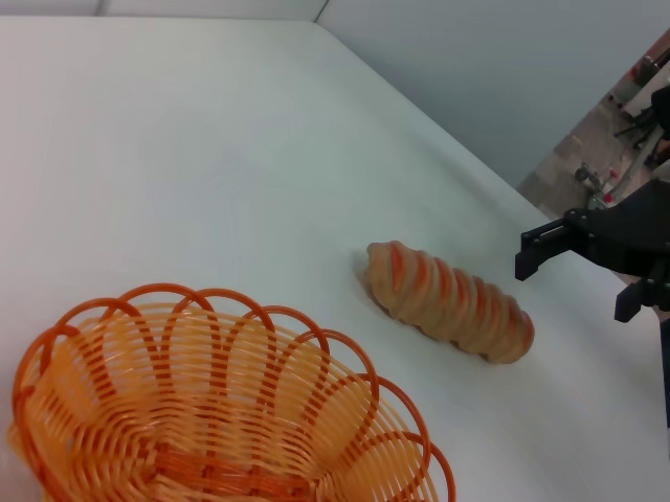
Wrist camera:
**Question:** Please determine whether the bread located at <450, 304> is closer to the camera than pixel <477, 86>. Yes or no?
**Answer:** Yes.

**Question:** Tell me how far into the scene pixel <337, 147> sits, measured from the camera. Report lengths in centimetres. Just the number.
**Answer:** 58.8

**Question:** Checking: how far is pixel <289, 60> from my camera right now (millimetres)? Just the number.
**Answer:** 683

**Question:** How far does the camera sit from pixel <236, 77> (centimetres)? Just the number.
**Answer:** 57.2

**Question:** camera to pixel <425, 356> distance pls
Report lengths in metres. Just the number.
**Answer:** 0.425

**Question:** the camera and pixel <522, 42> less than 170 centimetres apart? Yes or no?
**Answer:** Yes.

